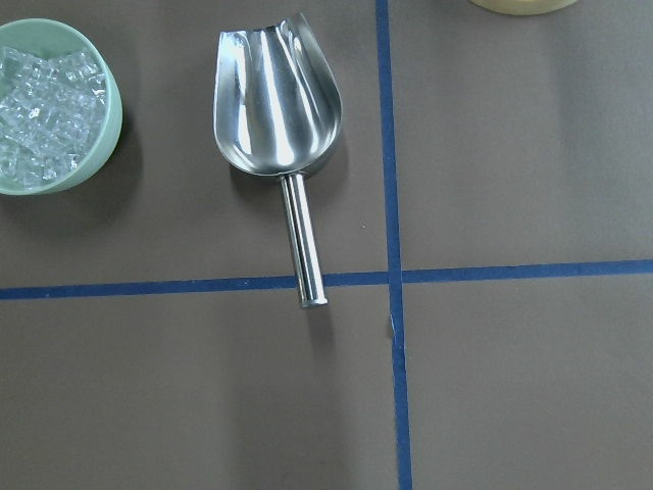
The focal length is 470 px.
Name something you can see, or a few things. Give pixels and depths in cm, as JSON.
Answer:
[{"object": "metal scoop", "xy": [281, 134], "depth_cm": 35.6}]

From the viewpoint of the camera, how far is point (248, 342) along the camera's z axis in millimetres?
373

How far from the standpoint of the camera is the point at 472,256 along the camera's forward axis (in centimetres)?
36.1

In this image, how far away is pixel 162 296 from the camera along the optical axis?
38.2cm

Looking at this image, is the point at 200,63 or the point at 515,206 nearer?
the point at 515,206

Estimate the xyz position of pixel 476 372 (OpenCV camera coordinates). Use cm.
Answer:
(11.2, 9.6, 35.4)

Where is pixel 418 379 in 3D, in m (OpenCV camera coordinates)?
(0.069, 0.103, 0.357)

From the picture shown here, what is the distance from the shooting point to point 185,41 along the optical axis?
40.0 cm

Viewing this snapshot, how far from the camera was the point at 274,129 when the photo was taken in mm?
357

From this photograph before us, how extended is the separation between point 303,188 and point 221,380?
6.50 inches

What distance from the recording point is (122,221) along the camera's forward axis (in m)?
0.391

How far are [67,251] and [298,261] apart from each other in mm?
210

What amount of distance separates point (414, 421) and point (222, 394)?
0.490 feet

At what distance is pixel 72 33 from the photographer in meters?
0.349

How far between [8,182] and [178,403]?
215 mm

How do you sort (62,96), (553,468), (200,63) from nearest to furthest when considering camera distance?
(553,468) < (62,96) < (200,63)

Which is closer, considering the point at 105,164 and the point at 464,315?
the point at 464,315

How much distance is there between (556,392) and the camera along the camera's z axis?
1.138 ft
